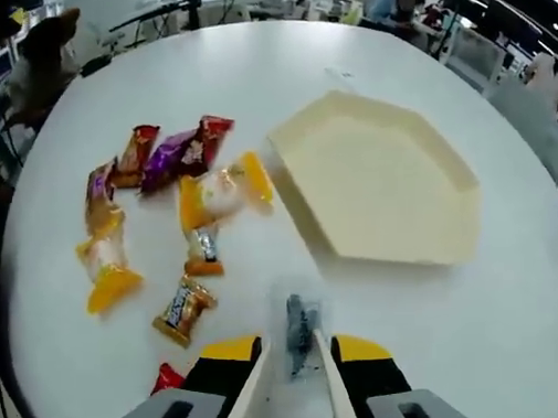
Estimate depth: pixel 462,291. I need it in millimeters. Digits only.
151
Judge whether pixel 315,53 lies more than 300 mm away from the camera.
Yes.
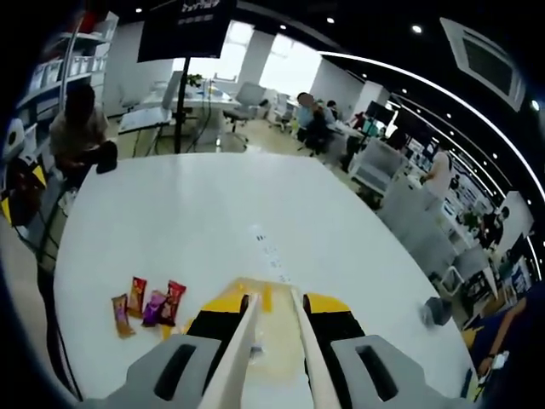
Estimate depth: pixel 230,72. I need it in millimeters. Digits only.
3437
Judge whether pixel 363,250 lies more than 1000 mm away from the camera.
No.
